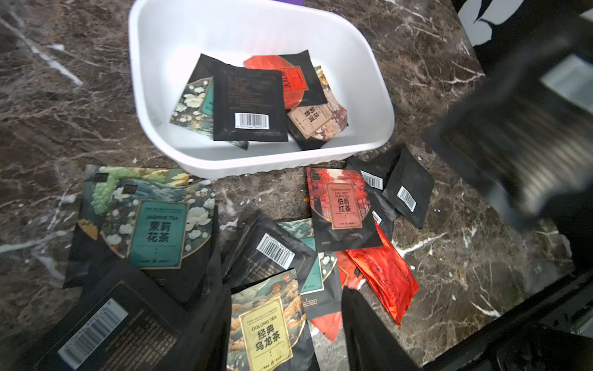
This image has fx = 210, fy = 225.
Along the gripper's pointing direction, the yellow-labelled oolong tea bag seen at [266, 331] lies ahead of the fingertips by 4.3 centimetres.
In the gripper frame, the yellow-labelled oolong tea bag's up/down displacement from the approach line is 10.2 centimetres down.
Ignoring sideways offset, the white storage box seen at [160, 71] is ahead of the fingertips along the approach axis by 16.4 centimetres.
Seen from the wrist camera, the yellow-labelled oolong tea bag is offset from the fingertips by 2.2 centimetres to the left.
